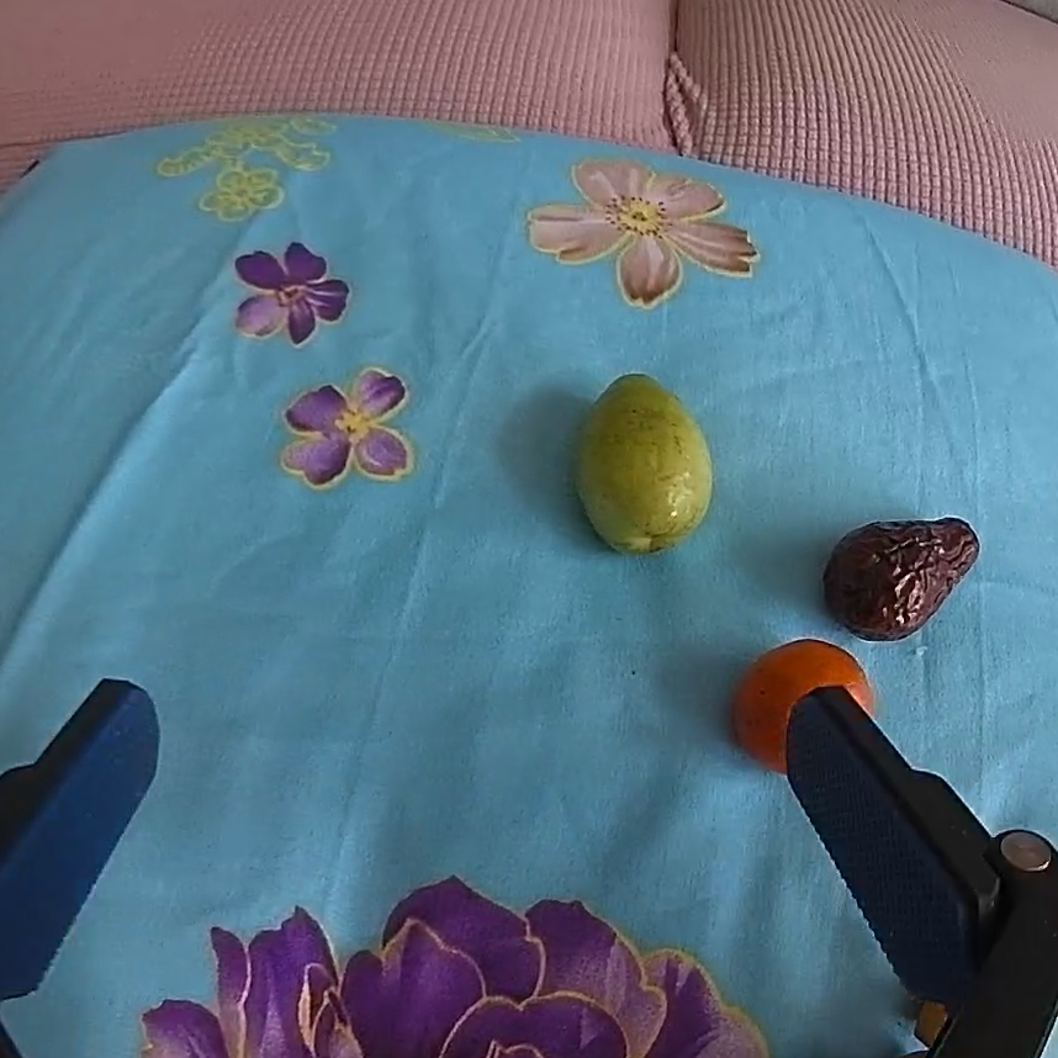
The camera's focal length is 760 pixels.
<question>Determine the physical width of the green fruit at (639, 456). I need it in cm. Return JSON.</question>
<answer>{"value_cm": 3.9}</answer>
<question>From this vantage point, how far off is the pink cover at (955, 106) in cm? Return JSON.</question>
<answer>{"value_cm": 35.2}</answer>
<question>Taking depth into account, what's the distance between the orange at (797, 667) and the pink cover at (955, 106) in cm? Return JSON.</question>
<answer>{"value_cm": 38.8}</answer>
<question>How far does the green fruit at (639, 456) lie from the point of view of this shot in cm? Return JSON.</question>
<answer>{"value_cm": 19.8}</answer>
